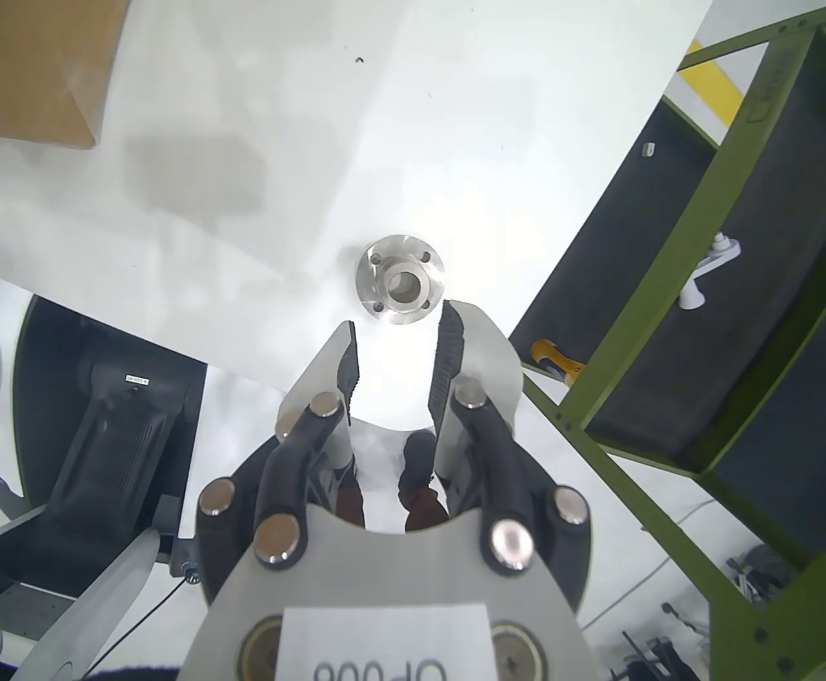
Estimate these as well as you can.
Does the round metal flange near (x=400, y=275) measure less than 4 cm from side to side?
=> No
